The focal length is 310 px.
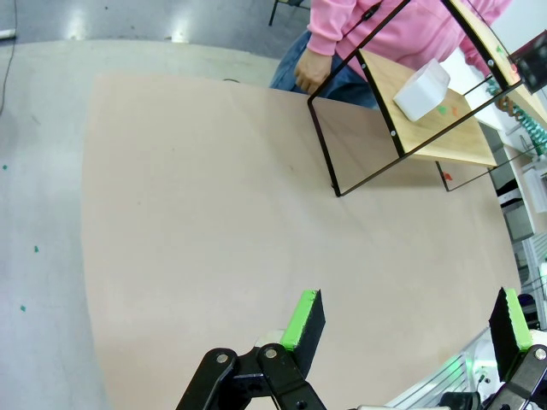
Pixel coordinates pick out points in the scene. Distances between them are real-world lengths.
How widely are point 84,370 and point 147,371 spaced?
2.406 ft

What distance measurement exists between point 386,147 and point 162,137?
49.5 centimetres

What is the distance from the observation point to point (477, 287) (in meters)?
0.687

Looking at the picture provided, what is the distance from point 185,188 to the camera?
0.436 metres

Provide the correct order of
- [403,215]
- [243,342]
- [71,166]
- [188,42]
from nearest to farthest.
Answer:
[243,342]
[403,215]
[71,166]
[188,42]

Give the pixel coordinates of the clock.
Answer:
(421, 89)

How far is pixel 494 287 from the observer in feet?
2.369

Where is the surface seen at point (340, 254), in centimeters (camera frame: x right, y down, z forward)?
(10.6, 5.8, 52.6)

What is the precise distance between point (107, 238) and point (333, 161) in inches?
16.75

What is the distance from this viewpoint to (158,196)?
0.410 m

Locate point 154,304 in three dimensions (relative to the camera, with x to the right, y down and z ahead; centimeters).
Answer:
(-15.7, 10.4, 35.5)

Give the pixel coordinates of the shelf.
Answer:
(436,128)

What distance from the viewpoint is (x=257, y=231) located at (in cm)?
47.0

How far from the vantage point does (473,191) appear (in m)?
0.831

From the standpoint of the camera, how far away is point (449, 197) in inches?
29.38

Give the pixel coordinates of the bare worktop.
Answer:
(214,213)

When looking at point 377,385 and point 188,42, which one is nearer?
point 377,385

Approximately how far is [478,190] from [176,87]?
91.3 cm

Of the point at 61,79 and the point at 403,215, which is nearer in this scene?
the point at 403,215

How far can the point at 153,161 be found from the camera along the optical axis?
1.373 ft
